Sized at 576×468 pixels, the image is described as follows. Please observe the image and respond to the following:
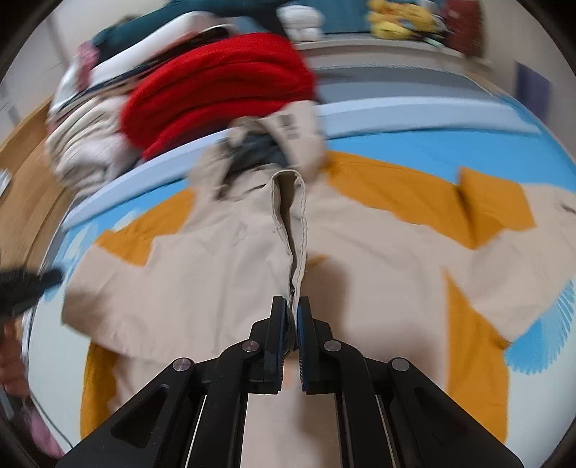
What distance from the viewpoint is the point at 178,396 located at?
47 mm

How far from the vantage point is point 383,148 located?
0.35 metres

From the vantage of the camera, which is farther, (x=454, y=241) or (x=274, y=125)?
(x=274, y=125)

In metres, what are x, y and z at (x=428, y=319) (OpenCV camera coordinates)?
(0.137, 0.074, 0.177)

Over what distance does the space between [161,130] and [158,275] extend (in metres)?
0.48

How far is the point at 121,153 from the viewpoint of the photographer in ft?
1.69

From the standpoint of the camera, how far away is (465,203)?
0.756 feet

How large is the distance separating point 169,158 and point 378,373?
600mm

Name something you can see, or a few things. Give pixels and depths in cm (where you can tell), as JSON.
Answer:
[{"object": "red blanket", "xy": [219, 90], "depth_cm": 41.7}, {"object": "cuff", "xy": [293, 230]}]

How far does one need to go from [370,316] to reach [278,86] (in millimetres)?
495

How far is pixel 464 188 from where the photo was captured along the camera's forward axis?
226 millimetres

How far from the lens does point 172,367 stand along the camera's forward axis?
0.06 meters

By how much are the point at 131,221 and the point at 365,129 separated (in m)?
0.54

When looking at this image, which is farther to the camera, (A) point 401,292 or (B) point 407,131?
(B) point 407,131

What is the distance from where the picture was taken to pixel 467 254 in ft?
0.65

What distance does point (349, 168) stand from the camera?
1.001ft

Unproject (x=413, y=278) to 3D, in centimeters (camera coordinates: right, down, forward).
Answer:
(13.1, 3.5, 20.5)

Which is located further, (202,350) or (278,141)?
(278,141)
